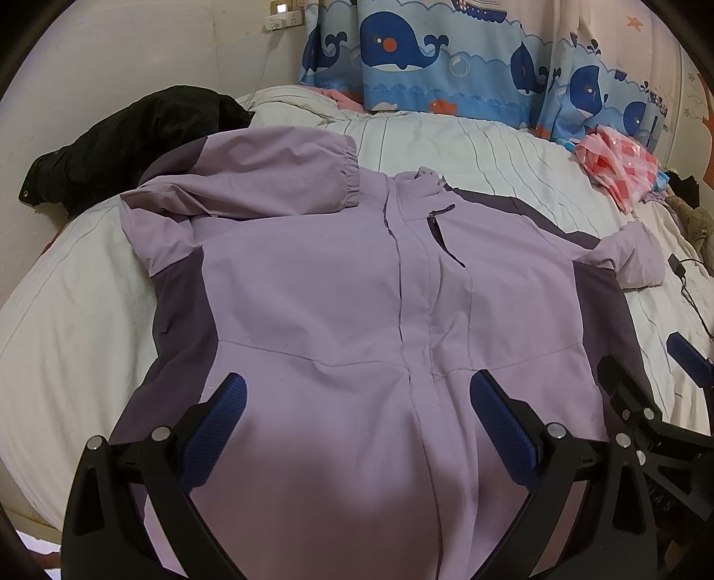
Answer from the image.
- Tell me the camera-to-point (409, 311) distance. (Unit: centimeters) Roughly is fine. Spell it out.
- twenty-four centimetres
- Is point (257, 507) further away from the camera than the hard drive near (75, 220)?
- not found
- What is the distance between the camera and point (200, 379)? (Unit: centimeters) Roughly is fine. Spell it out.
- twenty centimetres
